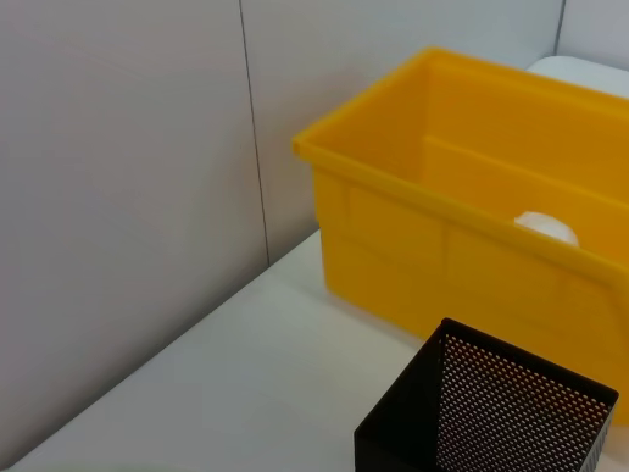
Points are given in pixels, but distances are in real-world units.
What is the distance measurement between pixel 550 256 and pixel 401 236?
84 millimetres

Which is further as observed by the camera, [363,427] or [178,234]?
[178,234]

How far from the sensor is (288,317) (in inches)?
18.06

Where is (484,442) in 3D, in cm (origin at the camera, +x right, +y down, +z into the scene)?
(7.5, 9.1, 32.9)

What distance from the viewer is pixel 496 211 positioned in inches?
19.12

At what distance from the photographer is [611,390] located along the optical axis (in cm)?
27.0

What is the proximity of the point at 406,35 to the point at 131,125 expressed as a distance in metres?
0.234

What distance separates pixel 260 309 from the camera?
1.527 feet

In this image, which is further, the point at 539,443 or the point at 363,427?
the point at 539,443

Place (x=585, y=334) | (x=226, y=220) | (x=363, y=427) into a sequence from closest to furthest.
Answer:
(x=363, y=427) < (x=585, y=334) < (x=226, y=220)

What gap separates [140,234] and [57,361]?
81 mm

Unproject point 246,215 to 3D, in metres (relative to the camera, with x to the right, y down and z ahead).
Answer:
(-0.044, -0.013, 0.477)

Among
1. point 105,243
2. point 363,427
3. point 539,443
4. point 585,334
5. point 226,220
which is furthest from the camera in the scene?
point 226,220

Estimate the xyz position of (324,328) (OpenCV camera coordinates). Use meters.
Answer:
(0.006, 0.056, 0.450)

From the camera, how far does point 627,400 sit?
35.8 cm

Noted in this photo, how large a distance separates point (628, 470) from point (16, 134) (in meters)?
0.330

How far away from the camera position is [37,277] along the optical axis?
14.59 inches

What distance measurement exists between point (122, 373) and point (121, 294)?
0.056 metres

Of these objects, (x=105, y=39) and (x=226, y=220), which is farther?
(x=226, y=220)

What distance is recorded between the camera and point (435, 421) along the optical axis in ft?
1.099

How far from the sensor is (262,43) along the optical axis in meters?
0.426

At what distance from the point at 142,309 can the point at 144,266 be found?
29mm

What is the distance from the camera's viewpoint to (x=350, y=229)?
0.413 m
